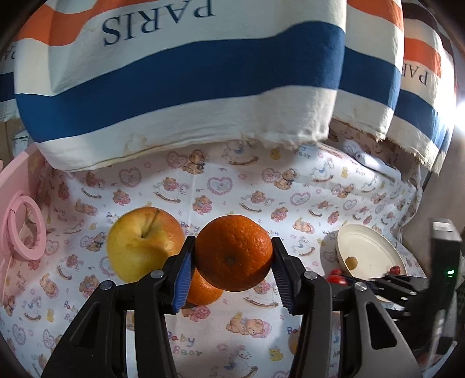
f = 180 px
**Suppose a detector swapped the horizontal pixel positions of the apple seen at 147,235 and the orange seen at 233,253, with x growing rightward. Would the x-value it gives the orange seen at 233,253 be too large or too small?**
Too small.

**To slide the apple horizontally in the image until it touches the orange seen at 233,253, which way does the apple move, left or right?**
Right.

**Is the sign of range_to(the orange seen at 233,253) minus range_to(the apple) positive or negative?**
Negative.

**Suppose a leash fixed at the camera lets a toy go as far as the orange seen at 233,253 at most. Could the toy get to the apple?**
No.

